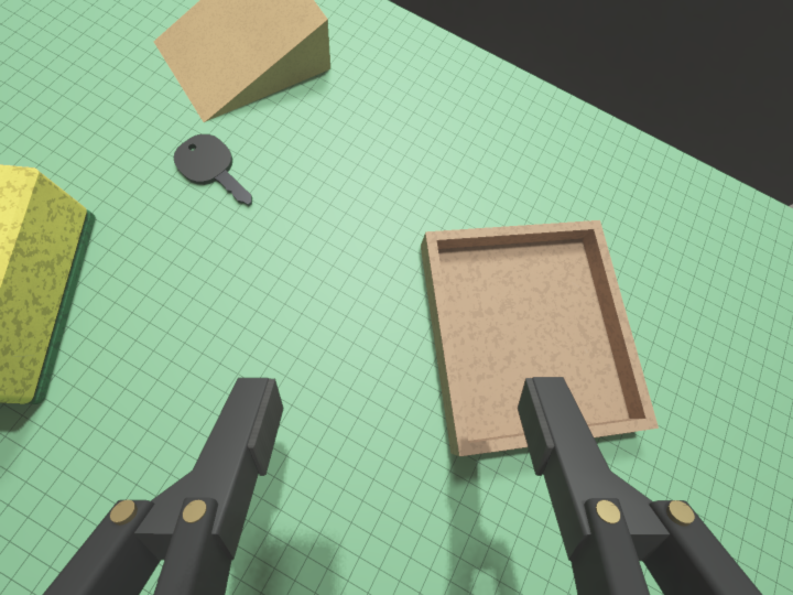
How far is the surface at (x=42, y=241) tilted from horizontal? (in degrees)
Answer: About 90 deg
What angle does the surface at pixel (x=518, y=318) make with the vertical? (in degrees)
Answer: About 90 deg
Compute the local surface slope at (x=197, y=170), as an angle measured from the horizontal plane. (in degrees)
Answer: About 0 deg
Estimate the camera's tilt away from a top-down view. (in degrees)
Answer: About 17 deg
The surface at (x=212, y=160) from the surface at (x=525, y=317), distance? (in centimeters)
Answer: About 18.0 centimetres
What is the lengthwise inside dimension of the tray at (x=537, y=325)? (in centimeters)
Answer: About 9.4 centimetres
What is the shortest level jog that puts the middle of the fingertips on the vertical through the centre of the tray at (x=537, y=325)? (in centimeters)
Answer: About 7.8 centimetres
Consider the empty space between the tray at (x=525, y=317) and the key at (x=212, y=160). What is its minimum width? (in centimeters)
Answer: About 8.9 centimetres
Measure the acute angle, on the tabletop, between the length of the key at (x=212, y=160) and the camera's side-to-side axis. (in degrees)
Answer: About 44 deg
